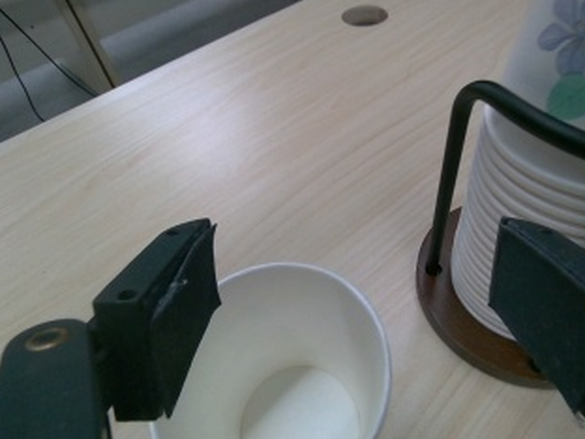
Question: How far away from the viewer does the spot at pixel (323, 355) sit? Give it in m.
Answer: The spot at pixel (323, 355) sits about 0.186m away.

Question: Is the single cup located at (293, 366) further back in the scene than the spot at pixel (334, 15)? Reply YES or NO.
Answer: NO

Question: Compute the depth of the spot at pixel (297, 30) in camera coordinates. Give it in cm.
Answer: It's about 41.9cm away.

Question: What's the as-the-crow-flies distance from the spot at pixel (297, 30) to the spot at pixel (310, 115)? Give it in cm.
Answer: Roughly 14.6cm.

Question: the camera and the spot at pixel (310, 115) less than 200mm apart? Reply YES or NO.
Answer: NO

